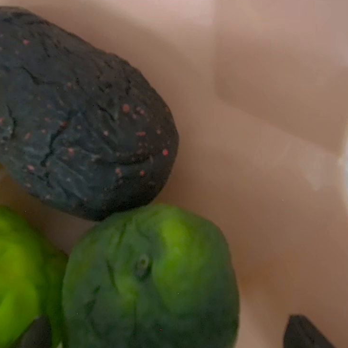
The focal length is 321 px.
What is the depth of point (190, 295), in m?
0.08
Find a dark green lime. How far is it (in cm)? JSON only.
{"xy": [149, 304], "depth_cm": 7.8}
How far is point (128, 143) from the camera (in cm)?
9.9
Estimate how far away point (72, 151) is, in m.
0.10
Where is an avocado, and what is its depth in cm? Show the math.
Position in the image: (62, 115)
Opposite edges: (20, 185), (91, 45)
Span in the image = √((91 − 20)² + (185 − 45)²) = 157 px
Actual span ≈ 4.9 cm
Distance from the camera = focal length × actual span ÷ span in the image = 321 × 4.9 ÷ 157 = 10.0 cm
